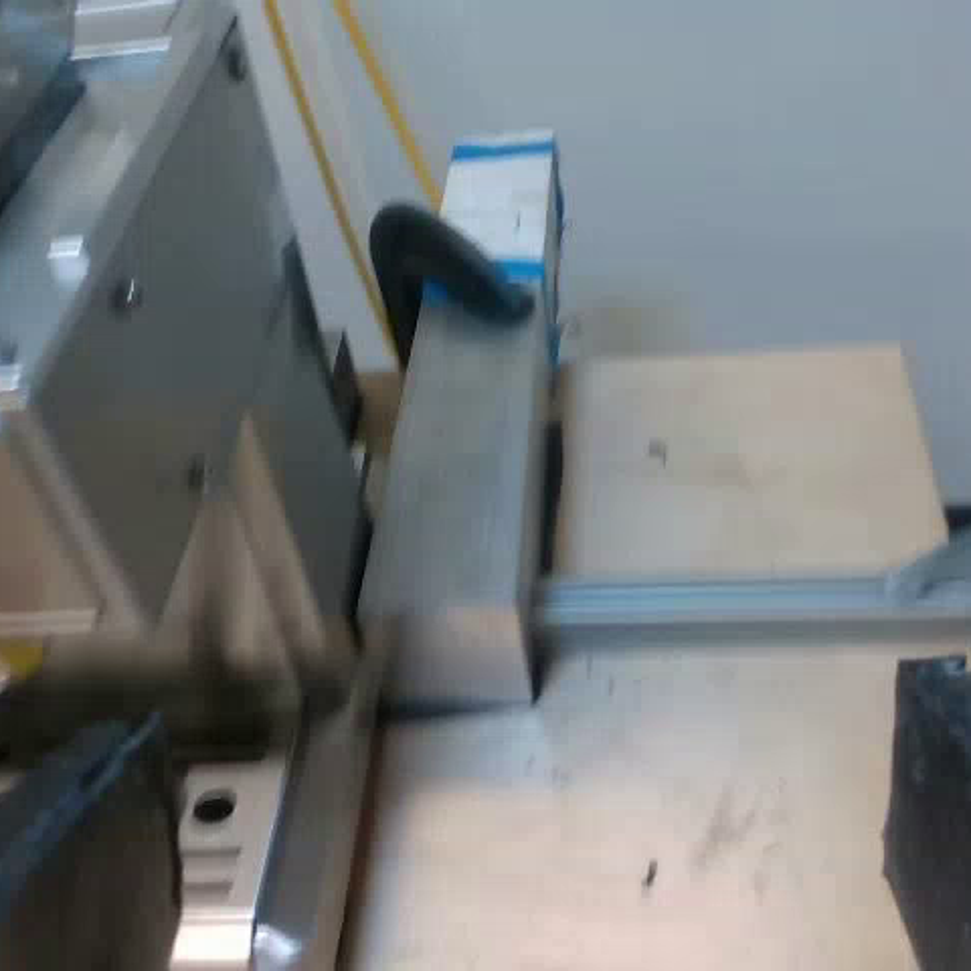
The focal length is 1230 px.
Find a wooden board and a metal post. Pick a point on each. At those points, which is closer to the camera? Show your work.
Wooden board: at (743, 468), depth ≈ 74.0 cm
Metal post: at (462, 506), depth ≈ 63.0 cm
Compare the depths: 63.0 < 74.0
Closer: metal post
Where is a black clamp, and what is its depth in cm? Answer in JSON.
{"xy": [450, 263], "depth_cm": 75.6}
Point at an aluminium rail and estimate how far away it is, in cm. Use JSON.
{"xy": [763, 597], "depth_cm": 63.0}
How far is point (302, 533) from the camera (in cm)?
53.0
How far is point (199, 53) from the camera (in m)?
0.454
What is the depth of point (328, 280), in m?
1.384
